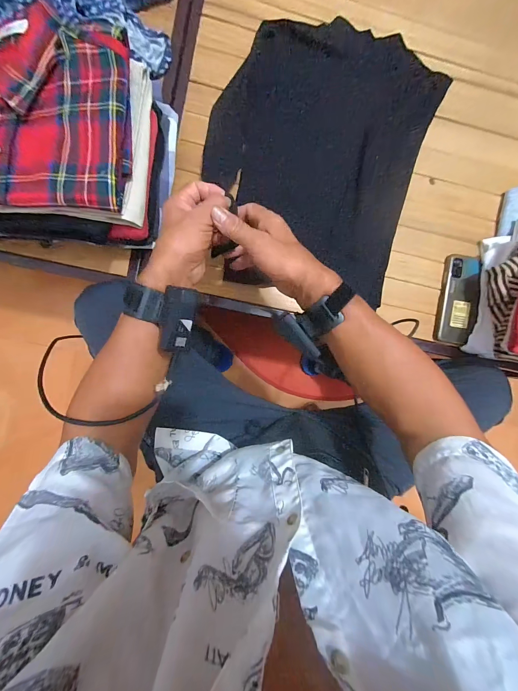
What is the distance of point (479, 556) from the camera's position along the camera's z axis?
0.19 m

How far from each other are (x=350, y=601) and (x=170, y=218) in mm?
379

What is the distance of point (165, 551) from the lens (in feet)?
0.82

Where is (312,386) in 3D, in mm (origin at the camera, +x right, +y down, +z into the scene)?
(174, 132, 885)

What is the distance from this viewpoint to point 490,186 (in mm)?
537

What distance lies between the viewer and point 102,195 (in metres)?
0.33

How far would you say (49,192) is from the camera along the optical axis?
0.33m

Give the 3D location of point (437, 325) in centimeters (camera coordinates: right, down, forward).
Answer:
(34.0, -3.9, 51.9)

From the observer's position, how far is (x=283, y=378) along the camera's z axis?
911 mm

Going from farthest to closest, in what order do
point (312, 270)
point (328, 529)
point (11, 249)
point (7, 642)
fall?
1. point (11, 249)
2. point (312, 270)
3. point (328, 529)
4. point (7, 642)

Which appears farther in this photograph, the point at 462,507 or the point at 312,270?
the point at 312,270

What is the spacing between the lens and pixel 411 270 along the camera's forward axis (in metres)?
0.53

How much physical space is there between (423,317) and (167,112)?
558 millimetres

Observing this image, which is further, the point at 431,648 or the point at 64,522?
the point at 64,522

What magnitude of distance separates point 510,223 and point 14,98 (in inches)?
31.13

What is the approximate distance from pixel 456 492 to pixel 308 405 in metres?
0.65

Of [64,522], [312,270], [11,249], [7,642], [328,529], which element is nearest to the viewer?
[7,642]

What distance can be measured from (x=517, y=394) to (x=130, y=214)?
1537mm

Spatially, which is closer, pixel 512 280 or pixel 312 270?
pixel 312 270

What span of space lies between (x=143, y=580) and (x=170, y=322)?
22.9cm

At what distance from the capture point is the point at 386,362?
0.30 meters

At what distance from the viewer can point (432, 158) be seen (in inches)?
20.02

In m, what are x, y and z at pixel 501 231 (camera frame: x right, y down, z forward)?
(0.457, -0.215, 0.514)
